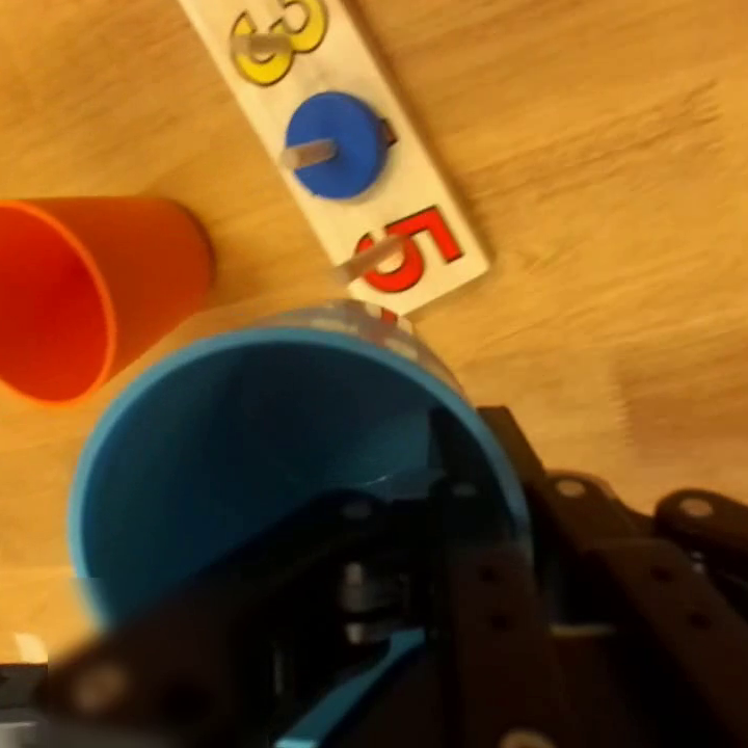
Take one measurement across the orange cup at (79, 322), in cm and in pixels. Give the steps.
True span ≈ 7.3 cm
Opposite edges: (79, 197), (79, 398)
Span in pixels = 398 - 197 = 201 px
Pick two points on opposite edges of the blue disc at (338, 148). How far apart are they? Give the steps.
True span ≈ 3.7 cm
Opposite edges: (320, 94), (354, 196)
Span in pixels = sqrt((354 - 320)^2 + (196 - 94)^2) = 108 px
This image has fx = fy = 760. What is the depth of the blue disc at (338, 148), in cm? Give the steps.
Depth = focal length * true span / span in pixels = 760 * 3.7 / 108 = 26.0 cm
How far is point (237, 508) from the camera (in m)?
0.187
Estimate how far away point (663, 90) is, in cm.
24.5
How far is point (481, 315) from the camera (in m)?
0.297
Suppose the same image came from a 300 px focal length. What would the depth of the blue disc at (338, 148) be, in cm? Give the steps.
Depth = focal length * true span / span in pixels = 300 * 3.7 / 108 = 10.3 cm
